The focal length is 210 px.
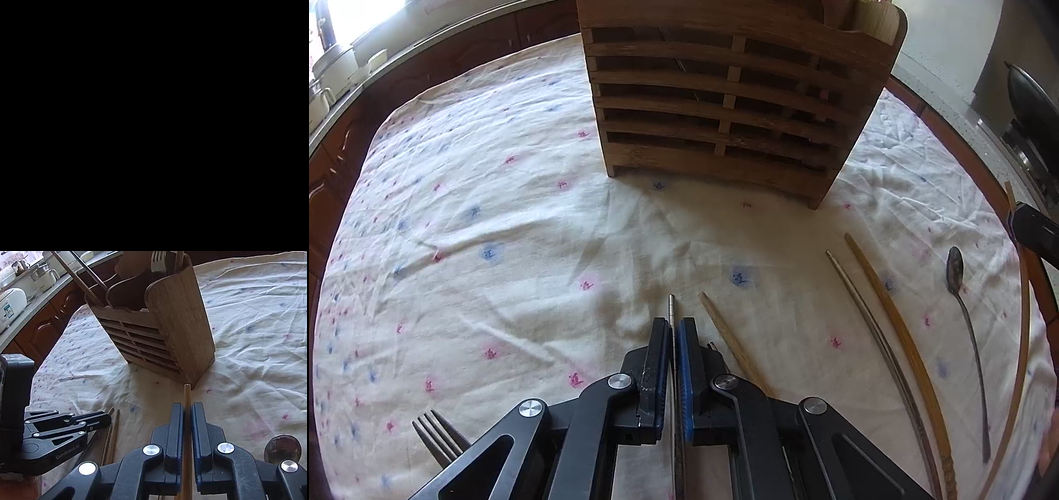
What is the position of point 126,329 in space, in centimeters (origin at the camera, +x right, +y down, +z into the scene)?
(-3.3, -5.5, 24.8)

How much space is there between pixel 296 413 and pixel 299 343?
10.5 cm

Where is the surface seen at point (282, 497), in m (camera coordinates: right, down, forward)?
(0.039, 0.041, 0.049)

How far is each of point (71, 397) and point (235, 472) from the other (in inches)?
13.49

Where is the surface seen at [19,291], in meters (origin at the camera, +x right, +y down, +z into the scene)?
(-0.948, -0.534, 1.133)

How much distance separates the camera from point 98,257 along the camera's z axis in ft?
4.50

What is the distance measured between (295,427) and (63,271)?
1.88m

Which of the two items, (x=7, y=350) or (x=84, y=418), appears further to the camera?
(x=7, y=350)

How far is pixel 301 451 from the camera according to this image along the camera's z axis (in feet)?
0.46

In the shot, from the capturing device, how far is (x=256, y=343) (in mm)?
254

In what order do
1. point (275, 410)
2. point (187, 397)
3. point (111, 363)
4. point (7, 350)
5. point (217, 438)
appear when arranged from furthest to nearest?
1. point (7, 350)
2. point (111, 363)
3. point (275, 410)
4. point (187, 397)
5. point (217, 438)

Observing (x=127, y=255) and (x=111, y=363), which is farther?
(x=111, y=363)

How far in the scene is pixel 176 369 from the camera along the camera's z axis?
0.797 feet

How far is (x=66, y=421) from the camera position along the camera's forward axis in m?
0.25

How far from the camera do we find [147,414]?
259 mm

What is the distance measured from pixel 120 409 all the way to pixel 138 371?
70 millimetres

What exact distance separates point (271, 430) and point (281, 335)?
14.2cm

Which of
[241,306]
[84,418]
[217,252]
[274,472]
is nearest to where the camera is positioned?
[274,472]

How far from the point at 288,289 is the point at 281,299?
3.9cm

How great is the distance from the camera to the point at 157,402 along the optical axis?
0.870 feet

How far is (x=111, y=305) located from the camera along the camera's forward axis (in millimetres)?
226

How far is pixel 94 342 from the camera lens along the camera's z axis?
17.97 inches

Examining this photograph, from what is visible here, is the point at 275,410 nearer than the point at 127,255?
Yes
